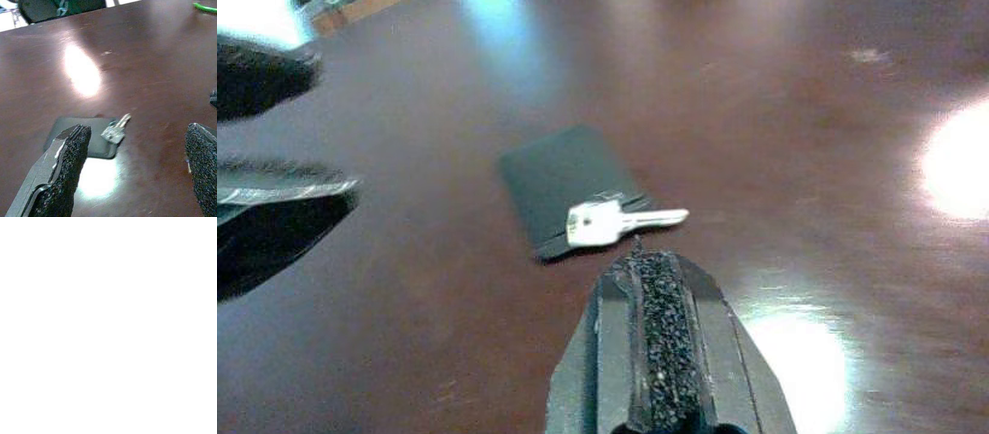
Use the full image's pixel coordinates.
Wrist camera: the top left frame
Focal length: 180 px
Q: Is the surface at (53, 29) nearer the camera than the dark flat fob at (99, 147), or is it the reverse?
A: The dark flat fob at (99, 147) is in front.
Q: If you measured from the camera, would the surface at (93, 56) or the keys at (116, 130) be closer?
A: The keys at (116, 130) are in front.
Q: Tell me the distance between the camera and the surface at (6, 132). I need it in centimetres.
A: It's roughly 30.2 cm from the lens.
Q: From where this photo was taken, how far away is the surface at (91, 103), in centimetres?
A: It's 31.4 cm away.
